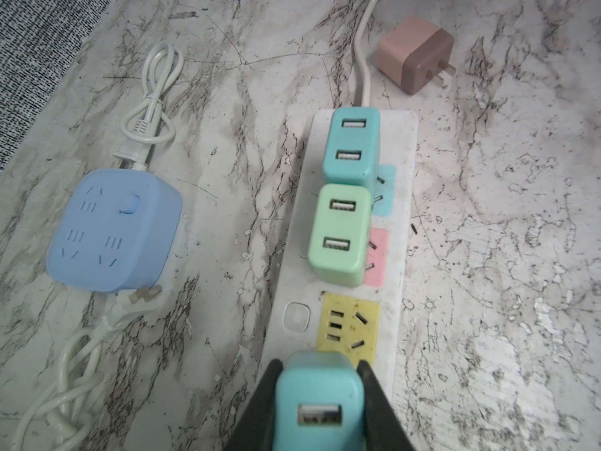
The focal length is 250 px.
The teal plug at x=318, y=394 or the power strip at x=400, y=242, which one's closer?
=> the teal plug
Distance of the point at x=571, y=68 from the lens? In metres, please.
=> 0.179 metres
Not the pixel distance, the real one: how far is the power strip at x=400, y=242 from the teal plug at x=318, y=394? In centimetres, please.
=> 10.0 centimetres
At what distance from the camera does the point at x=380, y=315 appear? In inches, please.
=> 5.4 inches
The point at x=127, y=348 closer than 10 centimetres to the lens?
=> nope
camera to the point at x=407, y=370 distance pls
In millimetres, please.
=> 151 millimetres
